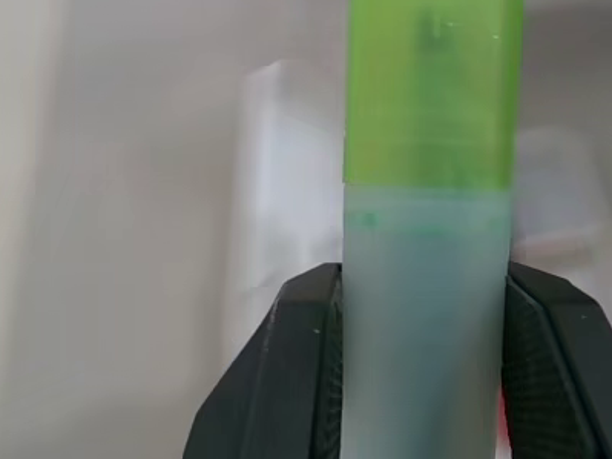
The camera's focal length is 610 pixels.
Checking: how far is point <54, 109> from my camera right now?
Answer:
19 inches
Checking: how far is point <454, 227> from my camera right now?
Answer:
3 inches
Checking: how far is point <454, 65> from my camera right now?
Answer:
3 inches
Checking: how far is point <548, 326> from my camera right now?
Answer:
3 inches
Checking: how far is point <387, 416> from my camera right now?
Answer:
3 inches
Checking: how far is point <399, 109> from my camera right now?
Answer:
3 inches
